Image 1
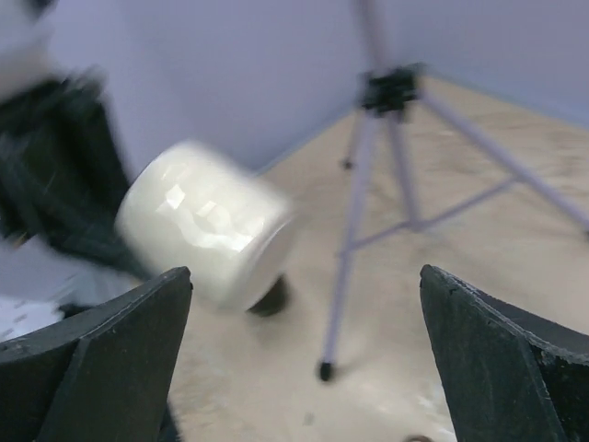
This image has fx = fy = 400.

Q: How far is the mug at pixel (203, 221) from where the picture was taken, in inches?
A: 9.0
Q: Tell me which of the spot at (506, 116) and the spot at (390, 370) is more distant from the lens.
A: spot at (506, 116)
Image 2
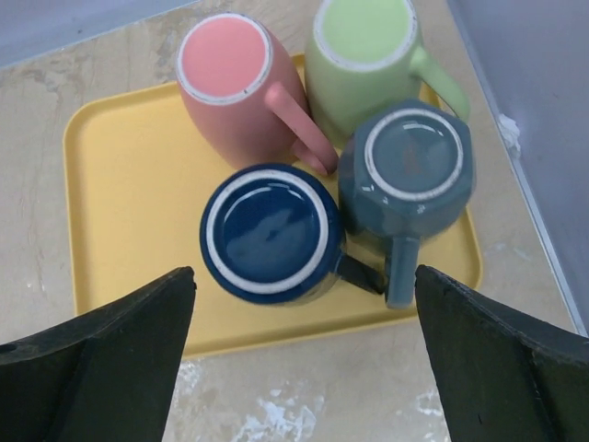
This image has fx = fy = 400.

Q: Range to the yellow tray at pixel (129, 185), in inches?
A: 13.2
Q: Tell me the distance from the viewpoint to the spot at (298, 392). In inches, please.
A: 11.5
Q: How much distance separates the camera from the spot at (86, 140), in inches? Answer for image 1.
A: 8.6
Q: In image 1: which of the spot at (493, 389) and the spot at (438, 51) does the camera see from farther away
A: spot at (438, 51)
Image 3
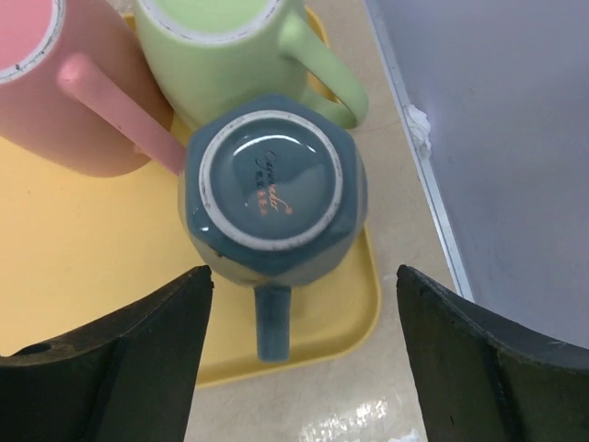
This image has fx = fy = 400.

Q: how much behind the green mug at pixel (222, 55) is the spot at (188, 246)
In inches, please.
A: 3.5
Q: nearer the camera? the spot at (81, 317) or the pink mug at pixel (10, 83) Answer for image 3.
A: pink mug at pixel (10, 83)
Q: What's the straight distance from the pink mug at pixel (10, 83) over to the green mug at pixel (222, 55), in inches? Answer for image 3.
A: 2.9
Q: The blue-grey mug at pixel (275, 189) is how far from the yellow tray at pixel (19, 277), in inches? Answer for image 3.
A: 7.4
